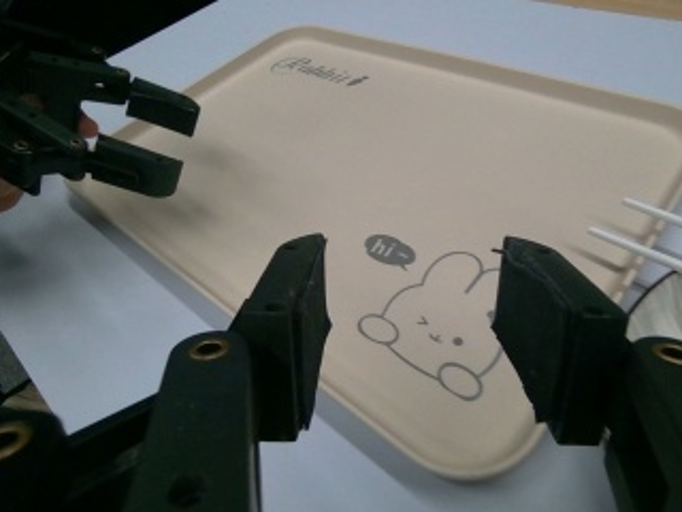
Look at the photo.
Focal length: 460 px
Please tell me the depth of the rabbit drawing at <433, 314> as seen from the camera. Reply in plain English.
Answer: Its depth is about 22.4 centimetres.
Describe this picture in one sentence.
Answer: A beige tray with a cartoon bunny printed on it lies on a white surface, with a dark gripper's jaws in the foreground, another dark gripper at the upper left, and two thin white sticks at the right.
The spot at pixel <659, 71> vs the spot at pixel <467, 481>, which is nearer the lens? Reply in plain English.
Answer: The spot at pixel <467, 481>, by the look of it.
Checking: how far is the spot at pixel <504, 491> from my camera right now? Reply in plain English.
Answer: The camera is 17.2 centimetres from the spot at pixel <504, 491>.
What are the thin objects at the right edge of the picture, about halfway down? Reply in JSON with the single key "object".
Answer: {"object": "two thin white sticks"}
